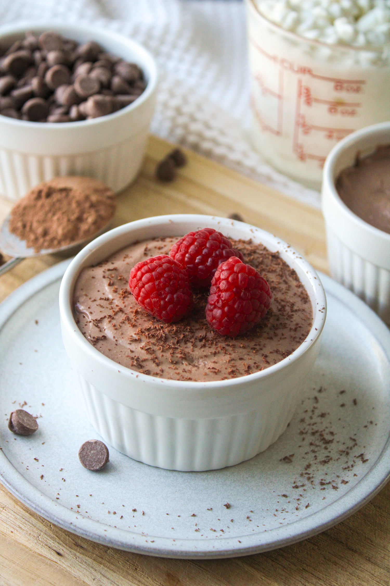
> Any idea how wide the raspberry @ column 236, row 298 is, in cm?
2.0 cm
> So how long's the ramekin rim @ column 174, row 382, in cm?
9.0 cm
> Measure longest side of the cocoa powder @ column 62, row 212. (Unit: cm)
4.9 cm
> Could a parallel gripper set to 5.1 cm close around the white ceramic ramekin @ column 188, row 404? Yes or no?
no
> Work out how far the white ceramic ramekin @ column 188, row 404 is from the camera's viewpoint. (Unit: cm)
28.5 cm
